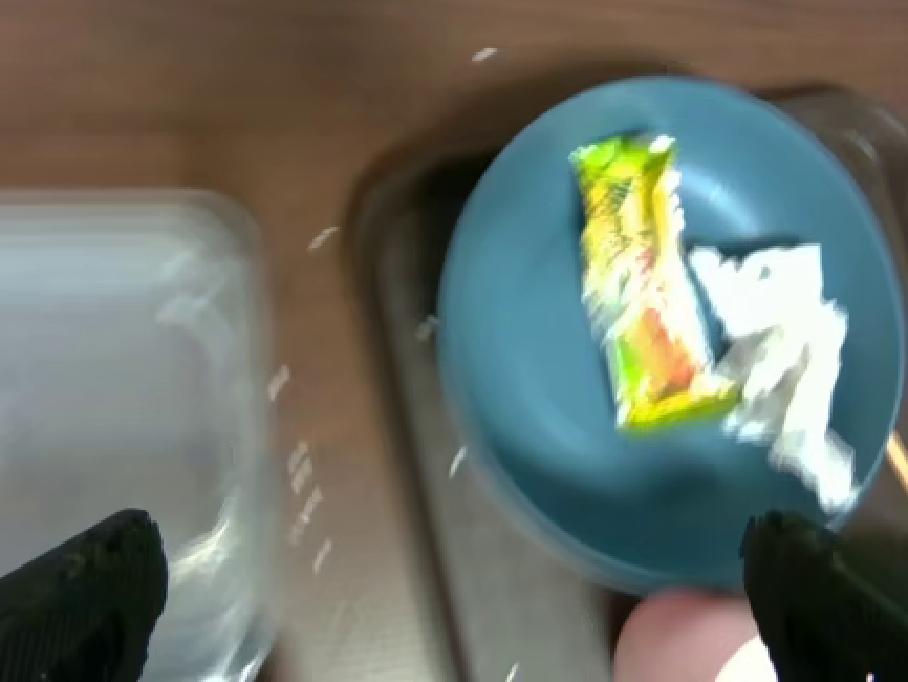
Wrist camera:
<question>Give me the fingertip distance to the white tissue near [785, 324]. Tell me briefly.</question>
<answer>0.255 metres, roughly.</answer>
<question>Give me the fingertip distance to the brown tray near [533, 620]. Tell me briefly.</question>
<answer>0.223 metres, roughly.</answer>
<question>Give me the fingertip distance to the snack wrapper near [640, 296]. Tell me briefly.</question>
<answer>0.221 metres, roughly.</answer>
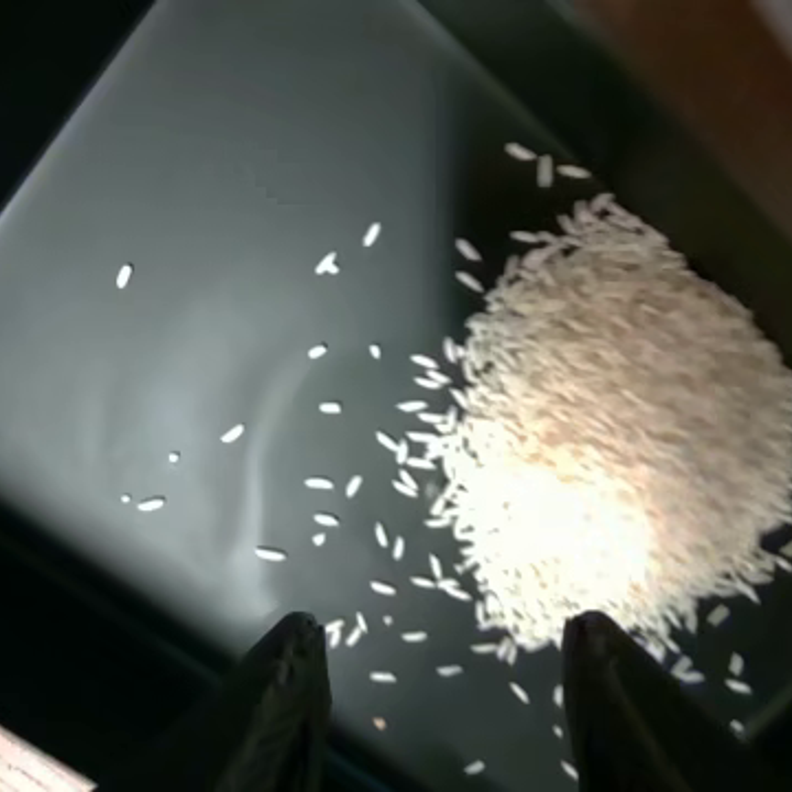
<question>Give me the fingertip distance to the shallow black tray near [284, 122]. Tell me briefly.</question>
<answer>0.123 metres, roughly.</answer>
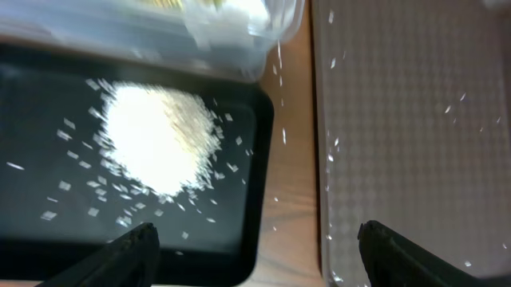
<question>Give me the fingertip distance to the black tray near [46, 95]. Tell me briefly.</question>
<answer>0.266 metres, roughly.</answer>
